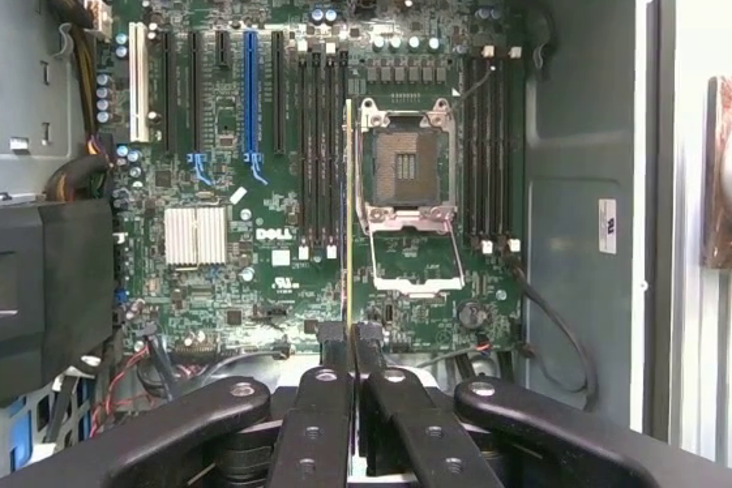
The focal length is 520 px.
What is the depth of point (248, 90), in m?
0.38
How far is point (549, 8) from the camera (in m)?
0.35
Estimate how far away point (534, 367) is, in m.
0.38
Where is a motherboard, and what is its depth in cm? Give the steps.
Pixel: (316, 128)
Opposite edges: (117, 154), (522, 149)
Span in pixels = √((522 - 117)² + (154 - 149)²) = 405 px
Physical span ≈ 30.5 cm
Distance = focal length × physical span / span in pixels = 520 × 30.5 / 405 = 39.2 cm
